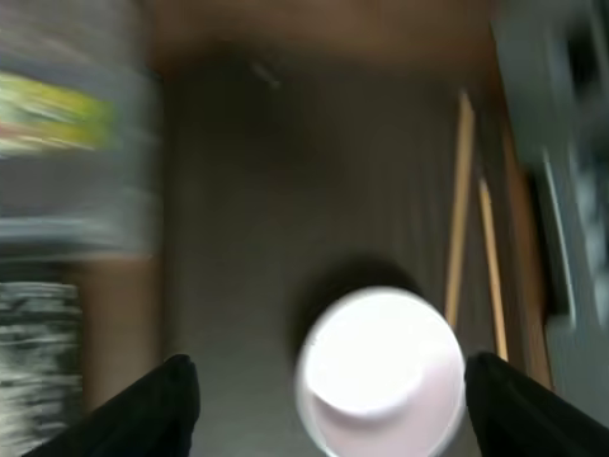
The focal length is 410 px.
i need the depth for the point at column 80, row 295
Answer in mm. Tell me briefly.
I'd estimate 291 mm.
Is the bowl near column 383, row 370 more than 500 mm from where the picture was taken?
No.
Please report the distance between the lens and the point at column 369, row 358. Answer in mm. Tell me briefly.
Depth: 324 mm.
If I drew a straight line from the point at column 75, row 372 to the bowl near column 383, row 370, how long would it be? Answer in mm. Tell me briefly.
Roughly 221 mm in a straight line.
